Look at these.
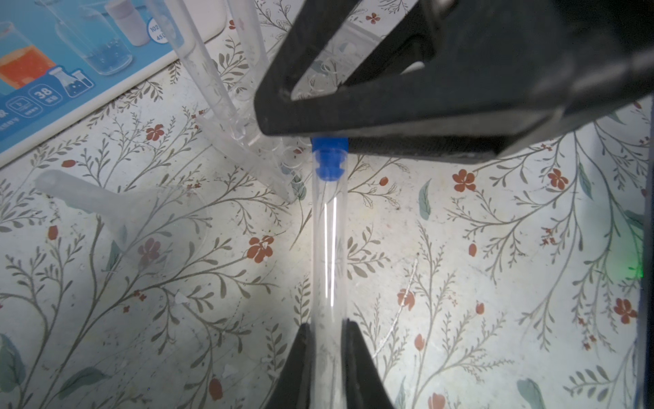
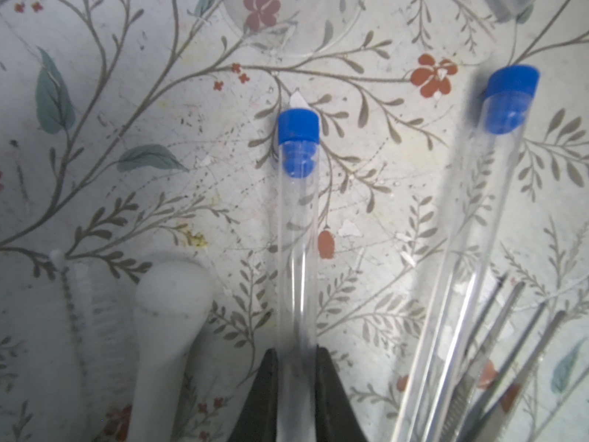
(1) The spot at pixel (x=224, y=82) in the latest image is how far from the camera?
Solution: 101 mm
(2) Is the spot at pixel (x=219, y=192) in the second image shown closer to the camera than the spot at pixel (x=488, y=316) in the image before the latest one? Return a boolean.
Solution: true
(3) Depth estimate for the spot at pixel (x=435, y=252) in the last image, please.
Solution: 101 mm
